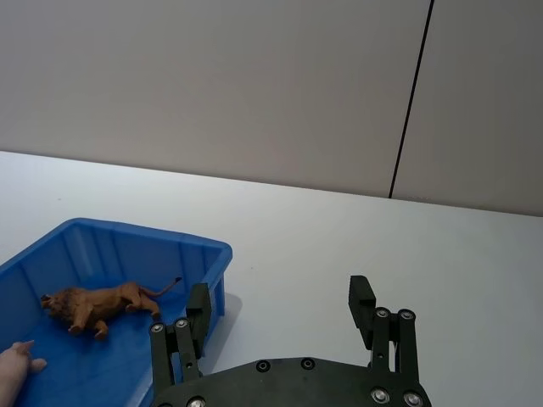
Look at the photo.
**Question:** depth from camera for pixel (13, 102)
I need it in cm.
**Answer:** Close to 60.9 cm.

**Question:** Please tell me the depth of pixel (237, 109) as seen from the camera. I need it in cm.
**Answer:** Close to 52.7 cm.

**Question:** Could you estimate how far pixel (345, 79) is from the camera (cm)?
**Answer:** Close to 47.2 cm.

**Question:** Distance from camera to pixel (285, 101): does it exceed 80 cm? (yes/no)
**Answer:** no

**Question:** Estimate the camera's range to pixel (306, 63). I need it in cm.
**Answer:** That's 47.3 cm.

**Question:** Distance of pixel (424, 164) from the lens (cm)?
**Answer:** Depth: 50.5 cm.

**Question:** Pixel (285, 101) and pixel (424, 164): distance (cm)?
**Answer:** I'd say 23.2 cm.

